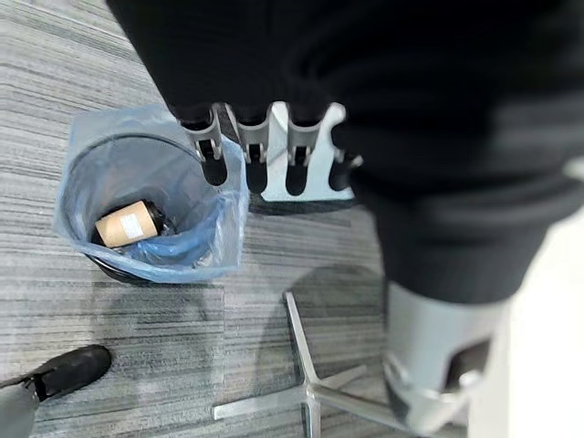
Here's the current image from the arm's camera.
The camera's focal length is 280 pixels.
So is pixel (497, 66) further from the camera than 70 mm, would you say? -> no
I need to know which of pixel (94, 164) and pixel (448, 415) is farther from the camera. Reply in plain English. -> Pixel (94, 164) is further away.
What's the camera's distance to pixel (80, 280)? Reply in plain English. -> Roughly 566 mm from the viewpoint.
